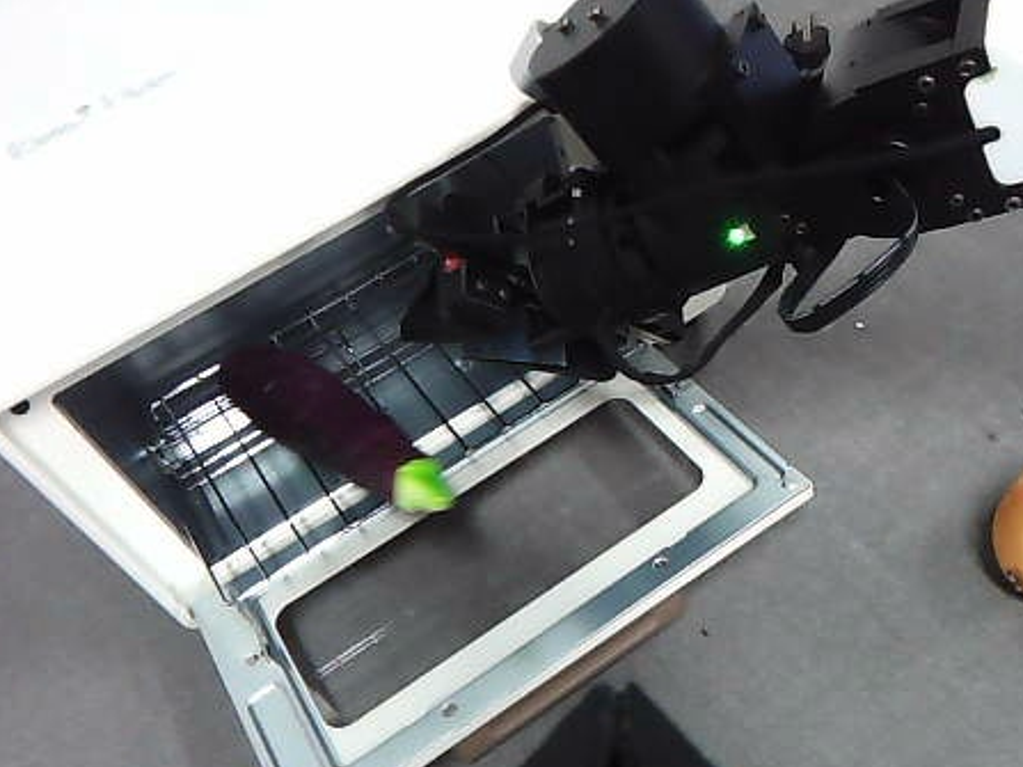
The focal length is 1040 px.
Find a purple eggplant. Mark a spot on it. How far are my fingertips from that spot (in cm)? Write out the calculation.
Where the fingertips would meet: pixel (623, 760), depth ≈ 12.3 cm
Purple eggplant: pixel (314, 413), depth ≈ 53.4 cm
Forward = object depth - fingertip depth = 53.4 - 12.3 = 41.1 cm
Right of the fingertips ≈ -15.5 cm
Down from the fingertips ≈ -8.0 cm
Total distance = sqrt(forward^2 + right^2 + down^2) = sqrt(41.1^2 + (-15.5)^2 + (-8.0)^2) = 44.6 cm
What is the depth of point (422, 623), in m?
0.57
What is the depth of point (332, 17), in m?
0.55
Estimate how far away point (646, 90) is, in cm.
34.8
